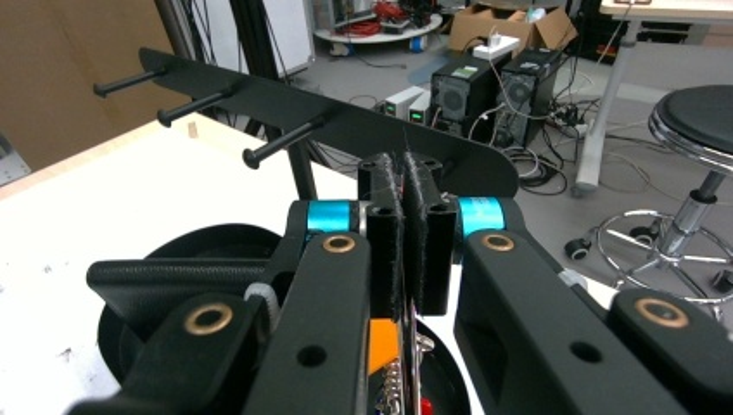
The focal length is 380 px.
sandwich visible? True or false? False.
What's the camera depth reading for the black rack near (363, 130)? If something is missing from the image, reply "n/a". Approximately 15.7 cm.
